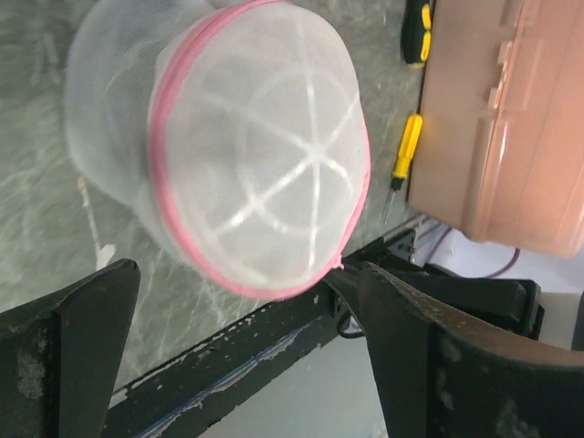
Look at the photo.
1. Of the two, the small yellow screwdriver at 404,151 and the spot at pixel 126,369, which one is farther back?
the small yellow screwdriver at 404,151
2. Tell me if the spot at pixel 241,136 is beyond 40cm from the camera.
no
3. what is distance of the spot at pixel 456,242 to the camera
around 79.4cm
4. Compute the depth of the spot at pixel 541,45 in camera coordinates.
around 40.6cm
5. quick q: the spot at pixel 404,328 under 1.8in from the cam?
no
